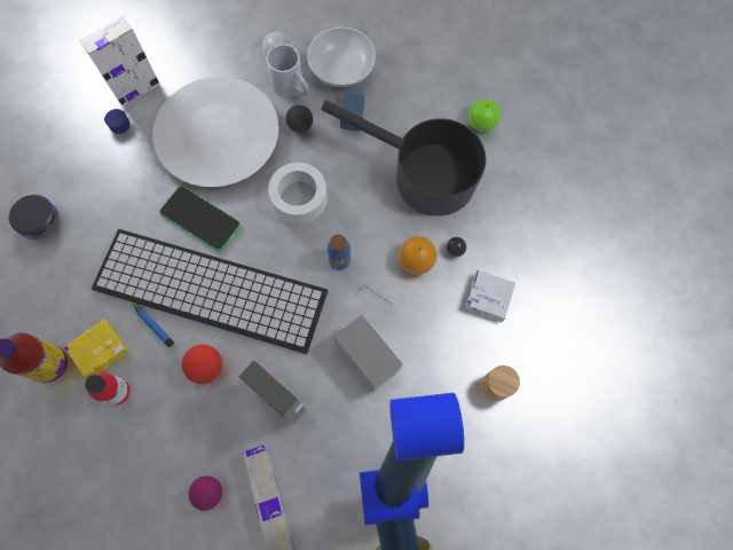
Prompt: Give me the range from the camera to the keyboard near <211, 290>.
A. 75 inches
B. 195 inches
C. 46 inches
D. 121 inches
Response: C

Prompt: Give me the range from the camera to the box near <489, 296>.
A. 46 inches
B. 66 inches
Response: A

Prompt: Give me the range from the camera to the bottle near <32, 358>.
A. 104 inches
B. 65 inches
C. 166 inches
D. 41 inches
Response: D

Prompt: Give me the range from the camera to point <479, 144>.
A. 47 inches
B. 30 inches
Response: A

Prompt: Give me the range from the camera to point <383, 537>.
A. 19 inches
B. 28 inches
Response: B

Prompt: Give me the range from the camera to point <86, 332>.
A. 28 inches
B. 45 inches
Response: B

